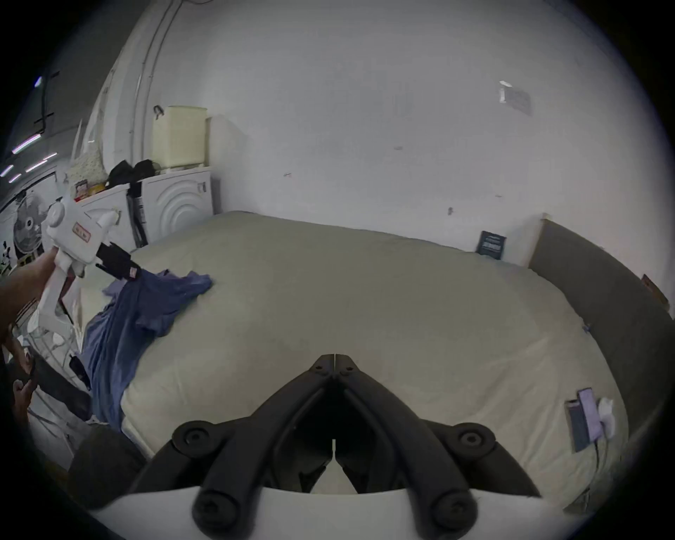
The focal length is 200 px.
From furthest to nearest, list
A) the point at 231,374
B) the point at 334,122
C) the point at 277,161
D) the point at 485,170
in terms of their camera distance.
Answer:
the point at 277,161 > the point at 334,122 > the point at 485,170 > the point at 231,374

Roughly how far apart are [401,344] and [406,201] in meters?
0.844

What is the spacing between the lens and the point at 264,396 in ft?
0.822

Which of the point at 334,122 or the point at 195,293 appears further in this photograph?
the point at 334,122

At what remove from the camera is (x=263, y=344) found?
339 mm

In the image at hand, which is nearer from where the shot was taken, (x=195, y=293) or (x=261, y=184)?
(x=195, y=293)

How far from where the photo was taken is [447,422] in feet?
0.718

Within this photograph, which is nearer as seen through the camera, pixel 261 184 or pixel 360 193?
pixel 360 193

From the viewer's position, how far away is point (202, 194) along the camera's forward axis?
110.3 centimetres

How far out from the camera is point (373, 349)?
0.350m

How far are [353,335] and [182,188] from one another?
4.279ft

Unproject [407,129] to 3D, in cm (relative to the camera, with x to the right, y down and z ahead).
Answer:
(36.1, -72.0, 81.9)

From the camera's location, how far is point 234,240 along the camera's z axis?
30.34 inches

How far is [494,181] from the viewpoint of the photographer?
0.780 metres

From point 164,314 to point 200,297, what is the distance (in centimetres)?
10.6

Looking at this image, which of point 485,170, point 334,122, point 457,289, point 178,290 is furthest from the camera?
point 334,122

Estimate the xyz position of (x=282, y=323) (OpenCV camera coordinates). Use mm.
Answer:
(-112, 110, 391)

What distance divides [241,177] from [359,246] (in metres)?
1.025

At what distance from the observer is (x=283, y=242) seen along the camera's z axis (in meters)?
0.784

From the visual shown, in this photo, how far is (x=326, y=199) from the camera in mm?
1113

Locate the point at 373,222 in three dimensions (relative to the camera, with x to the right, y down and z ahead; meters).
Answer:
(0.202, -0.272, 1.088)

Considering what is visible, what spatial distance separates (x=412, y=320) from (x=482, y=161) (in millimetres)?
955

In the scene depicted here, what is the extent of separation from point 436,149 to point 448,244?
0.522 metres
